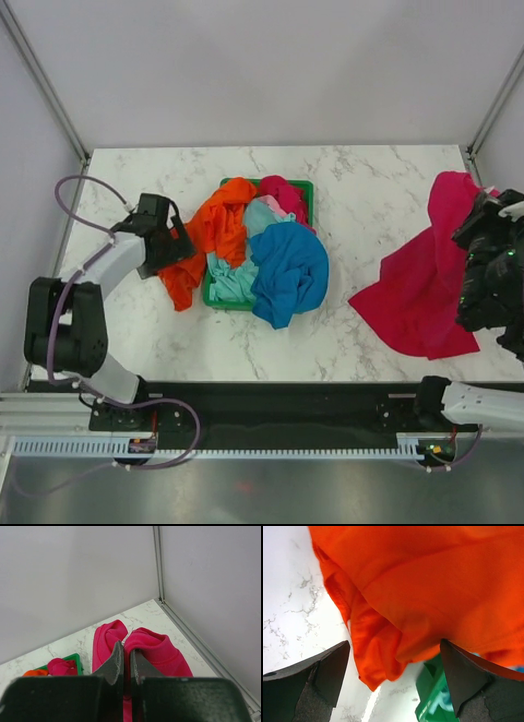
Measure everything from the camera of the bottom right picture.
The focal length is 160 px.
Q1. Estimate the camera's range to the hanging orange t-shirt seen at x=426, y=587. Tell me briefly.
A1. The camera is 13.3 cm from the hanging orange t-shirt seen at x=426, y=587.

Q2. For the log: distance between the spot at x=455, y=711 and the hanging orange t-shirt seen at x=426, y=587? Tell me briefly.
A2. It's about 9.6 cm.

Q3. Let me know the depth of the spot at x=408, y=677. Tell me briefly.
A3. About 25.4 cm.

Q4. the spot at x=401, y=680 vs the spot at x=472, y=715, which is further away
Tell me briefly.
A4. It's the spot at x=401, y=680.

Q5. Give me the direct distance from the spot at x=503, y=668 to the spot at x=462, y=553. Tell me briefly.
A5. 8.6 cm

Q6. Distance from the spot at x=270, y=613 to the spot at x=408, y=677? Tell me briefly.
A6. ~20.5 cm

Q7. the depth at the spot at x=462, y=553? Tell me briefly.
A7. Roughly 12.0 cm from the viewpoint.

